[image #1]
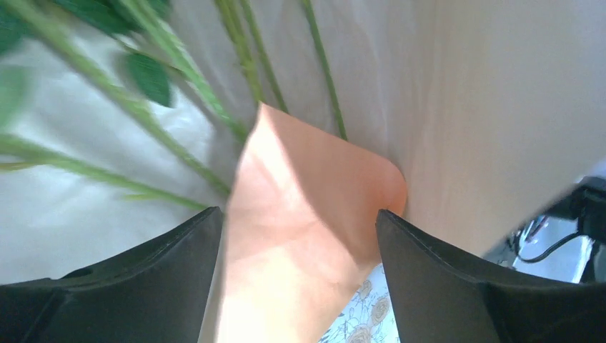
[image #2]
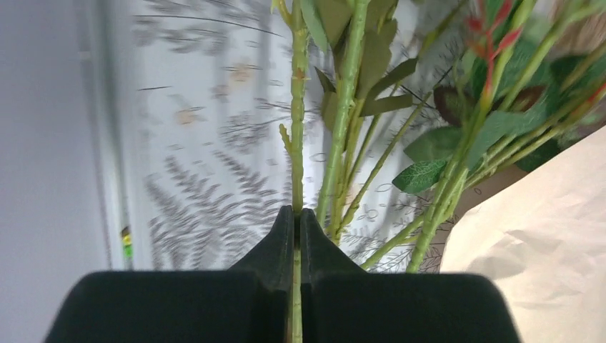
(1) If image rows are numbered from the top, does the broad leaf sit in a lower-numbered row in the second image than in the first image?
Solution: no
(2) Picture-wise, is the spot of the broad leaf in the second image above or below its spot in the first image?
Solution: below
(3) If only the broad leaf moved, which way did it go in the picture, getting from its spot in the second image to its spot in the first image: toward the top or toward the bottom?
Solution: toward the top
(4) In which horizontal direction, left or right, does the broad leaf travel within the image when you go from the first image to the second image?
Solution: right
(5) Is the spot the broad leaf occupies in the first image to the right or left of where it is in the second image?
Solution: left
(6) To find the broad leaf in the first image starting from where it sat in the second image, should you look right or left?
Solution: left
